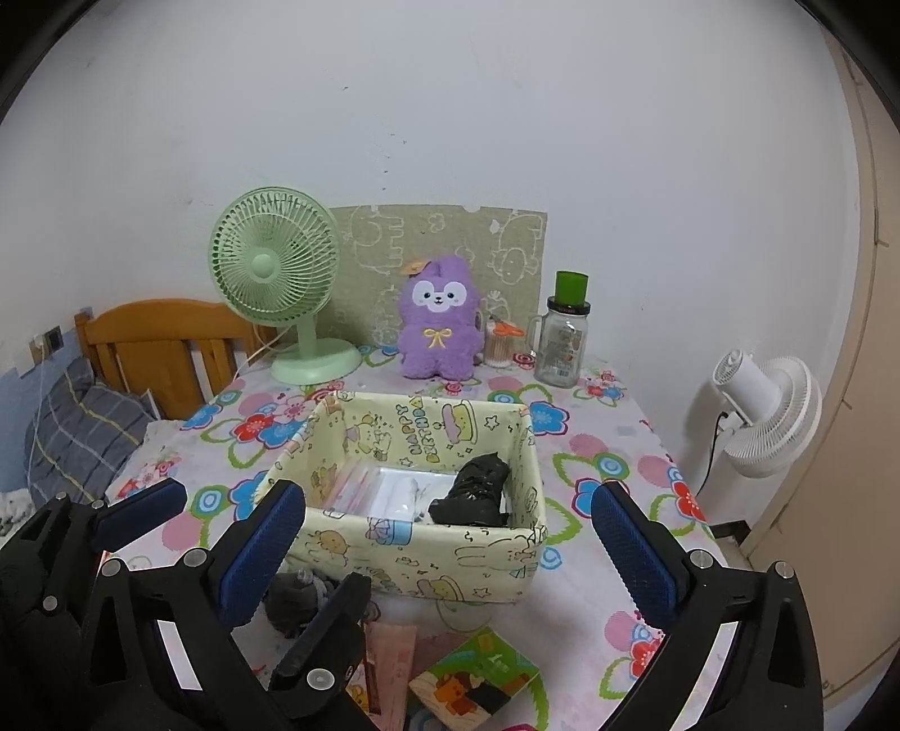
[request] If a box is put right beside the green desk fan @ [273, 244] on its left-hand side in the picture, is it horizontally closer to the purple plush toy @ [439, 341] than the green desk fan @ [273, 244] is? Return JSON.
[reply] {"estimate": "no"}
[request] Would nudging the purple plush toy @ [439, 341] rightward in the camera's view give it more room from the green desk fan @ [273, 244]? Return JSON.
[reply] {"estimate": "yes"}
